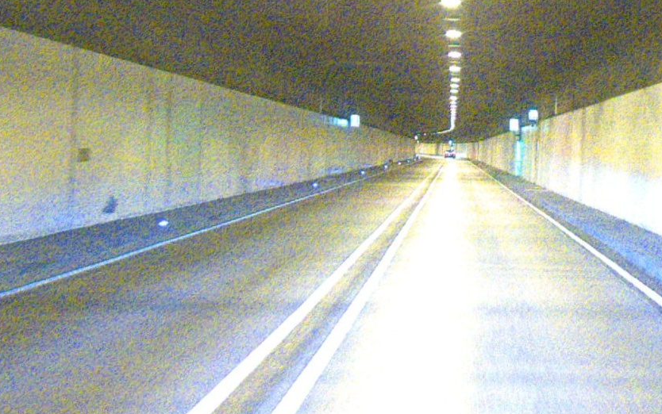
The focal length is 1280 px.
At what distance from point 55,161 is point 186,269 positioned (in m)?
3.84

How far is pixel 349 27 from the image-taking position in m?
38.1

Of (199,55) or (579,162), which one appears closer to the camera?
(199,55)

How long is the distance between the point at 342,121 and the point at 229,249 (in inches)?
1884

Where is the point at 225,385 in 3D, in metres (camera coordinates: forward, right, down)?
(8.46, -0.67, 1.09)

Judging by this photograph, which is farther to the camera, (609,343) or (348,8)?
(348,8)

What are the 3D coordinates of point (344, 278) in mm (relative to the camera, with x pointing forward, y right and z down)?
(15320, 165, 809)

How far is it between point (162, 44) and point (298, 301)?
13528 mm

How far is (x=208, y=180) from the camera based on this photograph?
31.1 metres

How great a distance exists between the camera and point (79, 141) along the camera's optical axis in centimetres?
2064

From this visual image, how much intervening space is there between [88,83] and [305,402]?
13.8 metres

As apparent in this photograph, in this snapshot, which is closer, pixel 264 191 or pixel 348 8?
pixel 348 8

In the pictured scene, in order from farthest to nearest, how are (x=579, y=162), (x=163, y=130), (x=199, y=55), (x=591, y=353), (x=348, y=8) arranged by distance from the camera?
(x=579, y=162) → (x=348, y=8) → (x=199, y=55) → (x=163, y=130) → (x=591, y=353)

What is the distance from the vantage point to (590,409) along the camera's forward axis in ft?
24.8

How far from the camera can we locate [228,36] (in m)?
33.1

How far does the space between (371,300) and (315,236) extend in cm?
937

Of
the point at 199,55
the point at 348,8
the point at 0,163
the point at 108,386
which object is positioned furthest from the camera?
the point at 348,8

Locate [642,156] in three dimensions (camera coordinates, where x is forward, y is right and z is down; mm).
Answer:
(24852, 6145, -946)

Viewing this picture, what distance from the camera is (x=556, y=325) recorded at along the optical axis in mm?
11110

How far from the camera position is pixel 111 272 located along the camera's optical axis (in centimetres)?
1627

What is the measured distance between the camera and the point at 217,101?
105 ft

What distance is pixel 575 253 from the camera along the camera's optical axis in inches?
742

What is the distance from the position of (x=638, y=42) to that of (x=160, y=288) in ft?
48.2
